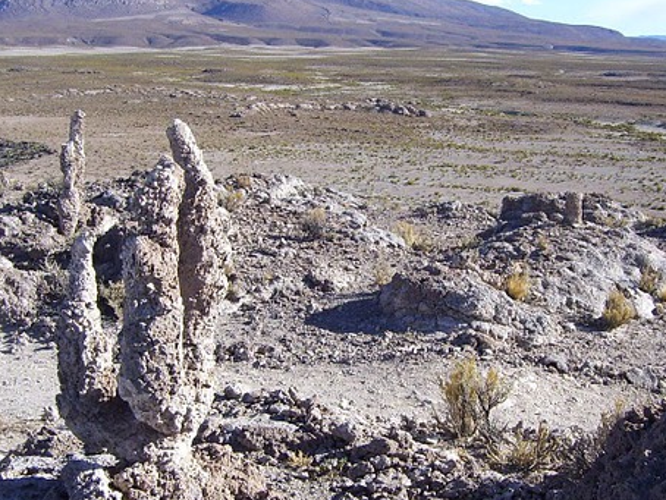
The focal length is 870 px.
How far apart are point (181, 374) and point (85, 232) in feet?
5.45

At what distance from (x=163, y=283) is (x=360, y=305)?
22.9 feet

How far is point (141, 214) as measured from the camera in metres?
4.71

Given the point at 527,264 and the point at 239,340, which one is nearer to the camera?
the point at 239,340

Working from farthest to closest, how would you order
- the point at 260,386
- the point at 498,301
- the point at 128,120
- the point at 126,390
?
the point at 128,120
the point at 498,301
the point at 260,386
the point at 126,390

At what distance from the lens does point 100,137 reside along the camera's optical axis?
35.4 m

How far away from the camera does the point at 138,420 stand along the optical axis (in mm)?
4697

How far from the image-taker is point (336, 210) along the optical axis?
55.9 feet

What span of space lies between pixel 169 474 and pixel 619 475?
2.26m

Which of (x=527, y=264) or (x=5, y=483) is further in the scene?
(x=527, y=264)

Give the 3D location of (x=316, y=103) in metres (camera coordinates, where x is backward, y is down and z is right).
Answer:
(-52.40, -8.87, -1.01)

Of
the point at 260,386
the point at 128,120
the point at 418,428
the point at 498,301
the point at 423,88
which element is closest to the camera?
the point at 418,428

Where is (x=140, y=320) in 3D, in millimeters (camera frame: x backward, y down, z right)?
(-4589, 367, -1007)

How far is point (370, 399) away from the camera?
8.80m

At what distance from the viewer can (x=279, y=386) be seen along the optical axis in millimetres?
9121

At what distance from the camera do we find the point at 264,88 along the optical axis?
64152 mm

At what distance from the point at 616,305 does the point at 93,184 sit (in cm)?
1284

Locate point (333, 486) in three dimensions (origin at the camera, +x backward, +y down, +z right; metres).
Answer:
(-6.46, 1.75, 0.01)

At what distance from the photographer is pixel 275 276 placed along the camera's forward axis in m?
12.3

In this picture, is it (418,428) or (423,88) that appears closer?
(418,428)

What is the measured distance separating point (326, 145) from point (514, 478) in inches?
1172

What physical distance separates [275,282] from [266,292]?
360 millimetres

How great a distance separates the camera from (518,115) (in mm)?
50888
